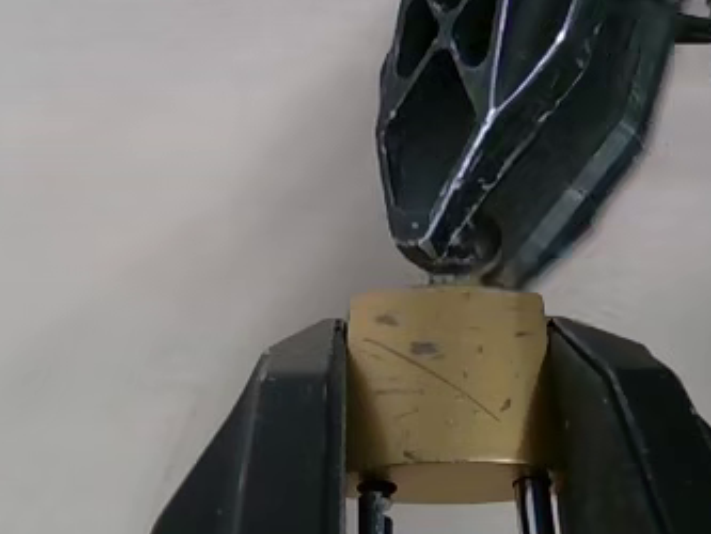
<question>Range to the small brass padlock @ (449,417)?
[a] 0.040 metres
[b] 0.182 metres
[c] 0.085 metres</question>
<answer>c</answer>
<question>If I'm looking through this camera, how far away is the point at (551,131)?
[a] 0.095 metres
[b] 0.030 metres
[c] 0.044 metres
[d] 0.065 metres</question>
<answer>a</answer>
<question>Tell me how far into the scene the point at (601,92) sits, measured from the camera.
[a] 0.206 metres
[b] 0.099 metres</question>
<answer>b</answer>
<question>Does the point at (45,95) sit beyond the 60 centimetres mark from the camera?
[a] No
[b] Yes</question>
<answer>a</answer>
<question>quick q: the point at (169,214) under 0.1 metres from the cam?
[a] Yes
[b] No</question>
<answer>b</answer>
